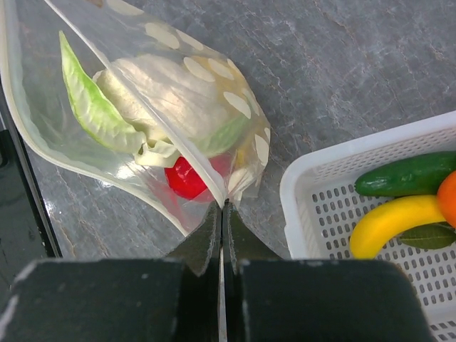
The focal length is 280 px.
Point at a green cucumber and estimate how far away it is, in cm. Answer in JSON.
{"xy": [418, 174], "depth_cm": 31.3}
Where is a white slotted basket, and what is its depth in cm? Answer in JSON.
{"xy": [323, 208], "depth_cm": 36.2}
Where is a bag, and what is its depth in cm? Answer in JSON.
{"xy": [117, 97], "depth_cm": 19.0}
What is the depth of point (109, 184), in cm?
39.6
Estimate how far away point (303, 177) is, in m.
0.278
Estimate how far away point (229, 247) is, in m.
0.090
